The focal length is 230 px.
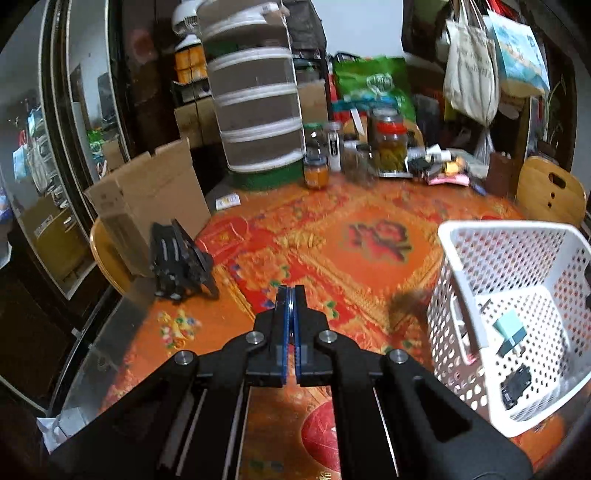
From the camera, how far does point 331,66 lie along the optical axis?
98.7cm

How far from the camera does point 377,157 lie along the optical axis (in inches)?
20.76

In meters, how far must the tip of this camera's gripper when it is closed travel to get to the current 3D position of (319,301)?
0.193

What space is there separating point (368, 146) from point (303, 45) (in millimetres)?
695

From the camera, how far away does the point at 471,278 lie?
22.4cm

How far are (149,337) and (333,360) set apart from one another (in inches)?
13.15

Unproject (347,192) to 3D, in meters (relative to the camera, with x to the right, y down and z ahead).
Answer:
(0.149, -0.102, 0.558)

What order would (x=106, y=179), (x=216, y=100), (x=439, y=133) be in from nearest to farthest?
(x=106, y=179) → (x=216, y=100) → (x=439, y=133)

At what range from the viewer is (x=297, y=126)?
23.46 inches

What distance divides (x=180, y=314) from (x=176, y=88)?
45.60 inches

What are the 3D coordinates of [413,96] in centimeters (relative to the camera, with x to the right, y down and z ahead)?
(66.4, -72.9, 91.9)

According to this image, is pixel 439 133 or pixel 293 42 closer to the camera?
pixel 293 42

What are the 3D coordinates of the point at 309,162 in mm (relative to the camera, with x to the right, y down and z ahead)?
(53, -179, 563)

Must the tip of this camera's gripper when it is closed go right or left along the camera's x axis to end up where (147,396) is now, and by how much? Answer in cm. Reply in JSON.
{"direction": "left", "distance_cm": 4.3}

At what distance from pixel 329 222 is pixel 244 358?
1.353ft

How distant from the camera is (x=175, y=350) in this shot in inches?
10.19

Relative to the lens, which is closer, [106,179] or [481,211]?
[106,179]

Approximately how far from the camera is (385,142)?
563mm

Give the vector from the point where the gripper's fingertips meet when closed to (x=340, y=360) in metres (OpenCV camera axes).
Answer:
(0.017, 0.008, -0.066)

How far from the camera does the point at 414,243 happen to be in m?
0.368

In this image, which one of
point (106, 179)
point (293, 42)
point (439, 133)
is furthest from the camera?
point (439, 133)

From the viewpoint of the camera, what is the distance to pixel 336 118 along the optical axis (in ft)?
3.309

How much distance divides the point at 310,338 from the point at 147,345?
317 millimetres

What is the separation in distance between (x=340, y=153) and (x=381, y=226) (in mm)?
296

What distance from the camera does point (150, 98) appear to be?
825 millimetres

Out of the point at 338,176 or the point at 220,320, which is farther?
the point at 338,176

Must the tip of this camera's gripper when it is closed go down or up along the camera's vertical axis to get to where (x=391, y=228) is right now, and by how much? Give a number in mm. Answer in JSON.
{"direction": "up", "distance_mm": 43}
